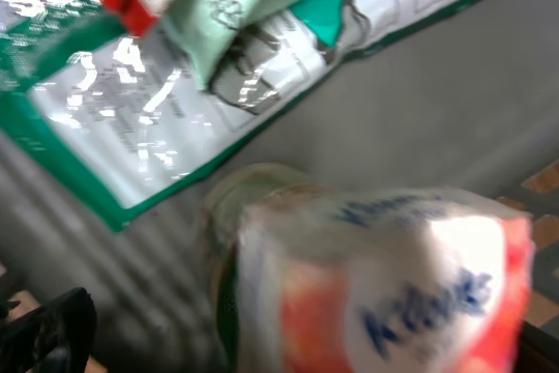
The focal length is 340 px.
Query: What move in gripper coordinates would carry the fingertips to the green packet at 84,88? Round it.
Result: Move 3 in to the left, 2 in up and 3 in forward.
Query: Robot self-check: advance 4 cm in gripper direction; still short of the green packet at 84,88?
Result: Yes.
